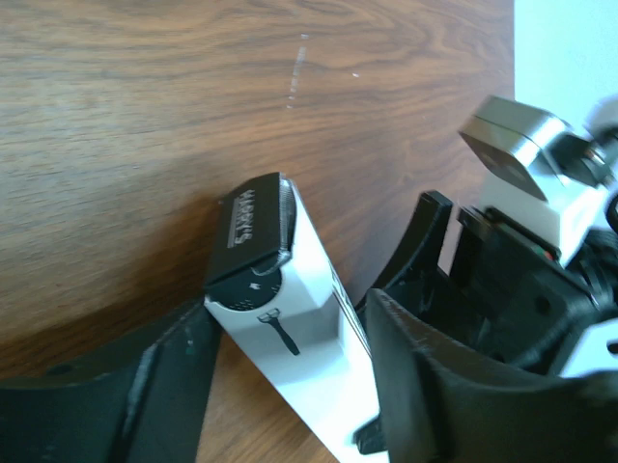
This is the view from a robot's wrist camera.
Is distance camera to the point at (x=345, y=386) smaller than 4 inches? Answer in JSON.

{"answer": false}

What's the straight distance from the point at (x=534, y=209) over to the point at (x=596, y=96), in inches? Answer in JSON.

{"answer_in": 22.1}

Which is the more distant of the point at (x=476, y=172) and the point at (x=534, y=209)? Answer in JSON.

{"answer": "point at (x=476, y=172)"}

